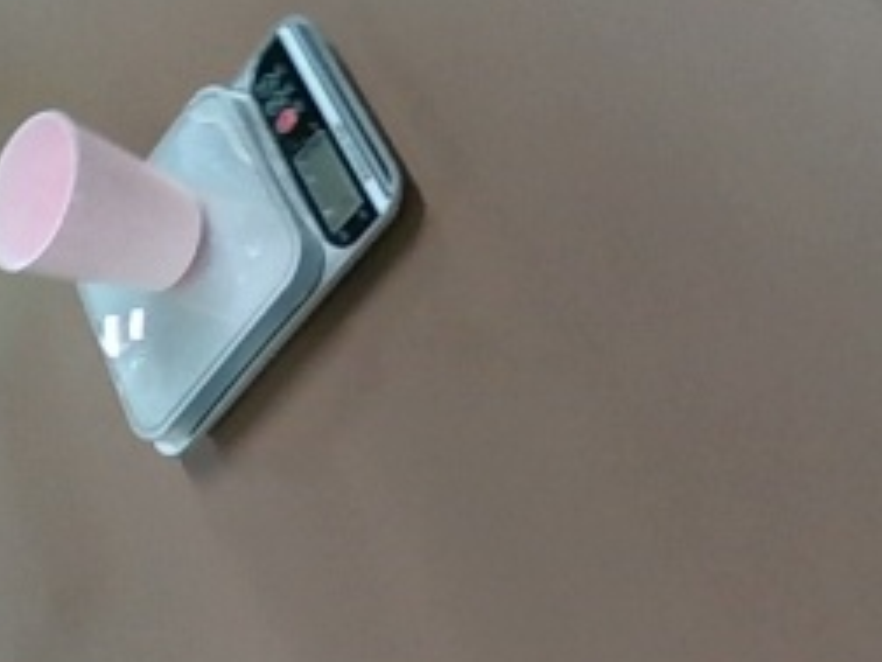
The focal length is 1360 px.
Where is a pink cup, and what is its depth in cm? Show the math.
Position in the image: (75, 204)
Edge pixels: (72, 276), (116, 147)
Size in pixels = sqrt((116 - 72)**2 + (276 - 147)**2) = 136 px
Physical size ~ 6.4 cm
Depth = focal length * physical size / size in pixels = 1360 * 6.4 / 136 = 64.0 cm
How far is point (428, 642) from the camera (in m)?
0.604
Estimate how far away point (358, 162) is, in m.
0.644
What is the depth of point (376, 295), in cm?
65.4
